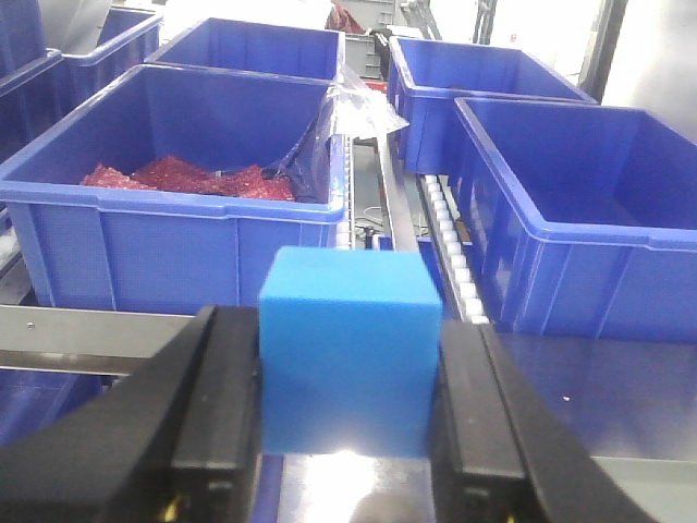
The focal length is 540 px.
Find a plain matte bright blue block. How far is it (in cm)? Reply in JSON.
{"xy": [350, 327], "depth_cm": 9.8}
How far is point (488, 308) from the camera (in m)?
0.702
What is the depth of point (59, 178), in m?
0.638
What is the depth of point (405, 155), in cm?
104.1
